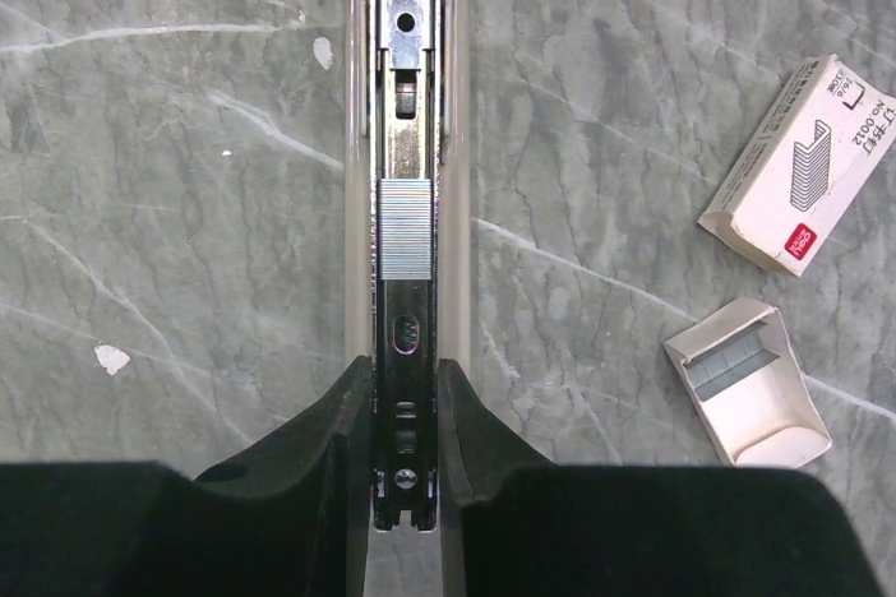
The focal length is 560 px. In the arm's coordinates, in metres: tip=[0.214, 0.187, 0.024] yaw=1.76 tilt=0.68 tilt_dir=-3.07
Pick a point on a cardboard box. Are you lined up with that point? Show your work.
Cardboard box: pixel (832, 124)
Going straight down, the gripper lands at: (402, 352)
Error right in the image ≈ 0.116 m
Error up in the image ≈ 0.066 m
Image right, in the arm's axes = (cos(yaw), sin(yaw)) = (cos(1.76), sin(1.76)) = (-0.188, 0.982)
Image up, in the arm's axes = (-sin(yaw), cos(yaw)) = (-0.982, -0.188)
Move = error right · image right + error up · image up = 0.116 · (-0.188, 0.982) + 0.066 · (-0.982, -0.188) = (-0.087, 0.102) m
Goal = tip + move = (0.214, 0.187) + (-0.087, 0.102) = (0.127, 0.289) m
Distance to move = √((-0.087)² + 0.102²) = 0.134 m
Lined up (within 0.02 m)? 0.134 ≥ 0.02, so no
